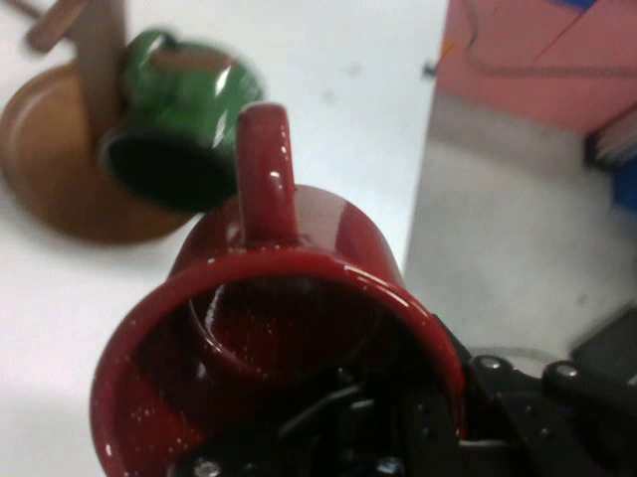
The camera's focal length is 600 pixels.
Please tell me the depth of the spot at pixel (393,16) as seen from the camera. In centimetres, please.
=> The camera is 56.6 centimetres from the spot at pixel (393,16).
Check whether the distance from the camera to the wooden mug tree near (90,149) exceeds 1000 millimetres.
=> No.
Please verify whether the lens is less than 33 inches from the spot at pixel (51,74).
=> Yes.
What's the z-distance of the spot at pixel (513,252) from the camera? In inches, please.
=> 48.2 inches or so.
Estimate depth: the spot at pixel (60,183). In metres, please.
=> 0.419 metres, roughly.
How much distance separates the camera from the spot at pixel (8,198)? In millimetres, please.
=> 414 millimetres, roughly.
